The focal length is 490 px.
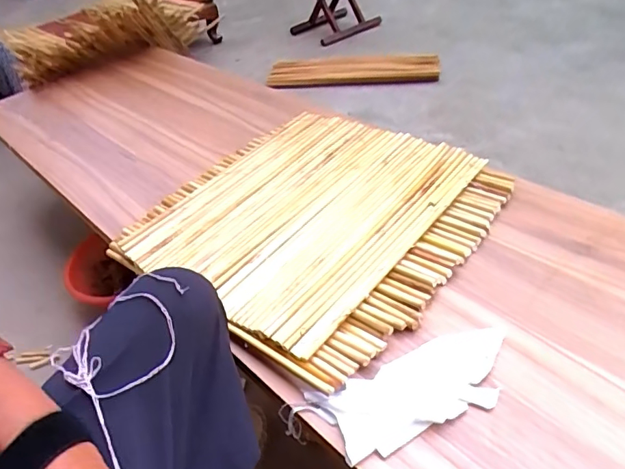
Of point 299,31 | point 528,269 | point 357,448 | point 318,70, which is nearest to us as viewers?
point 357,448

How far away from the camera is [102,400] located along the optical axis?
383 mm

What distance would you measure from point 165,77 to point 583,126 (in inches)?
40.80

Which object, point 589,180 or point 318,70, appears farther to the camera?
point 318,70

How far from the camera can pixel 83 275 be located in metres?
1.032

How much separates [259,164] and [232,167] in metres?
0.051

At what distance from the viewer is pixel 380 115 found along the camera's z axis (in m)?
1.448

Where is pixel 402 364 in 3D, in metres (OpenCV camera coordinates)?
(0.094, 0.136, 0.509)

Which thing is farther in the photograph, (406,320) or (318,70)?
(318,70)

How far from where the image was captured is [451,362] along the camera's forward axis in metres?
0.500

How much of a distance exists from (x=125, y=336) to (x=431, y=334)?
31.7 centimetres

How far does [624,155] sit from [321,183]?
2.453 feet

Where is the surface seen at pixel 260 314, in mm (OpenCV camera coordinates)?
(-60, 91, 556)

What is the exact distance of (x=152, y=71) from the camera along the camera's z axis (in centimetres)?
130.3

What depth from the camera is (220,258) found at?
65.2 centimetres

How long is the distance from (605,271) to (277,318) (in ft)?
1.274

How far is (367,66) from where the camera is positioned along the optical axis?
4.345 ft

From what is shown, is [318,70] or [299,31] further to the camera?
[299,31]

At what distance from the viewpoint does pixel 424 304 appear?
56.0cm

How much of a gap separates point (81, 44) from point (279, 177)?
2.682 ft

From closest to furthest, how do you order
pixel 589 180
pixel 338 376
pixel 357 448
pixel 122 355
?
pixel 122 355
pixel 357 448
pixel 338 376
pixel 589 180

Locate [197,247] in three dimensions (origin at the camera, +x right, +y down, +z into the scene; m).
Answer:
(-0.159, 0.018, 0.674)

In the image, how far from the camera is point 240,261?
24.88 inches
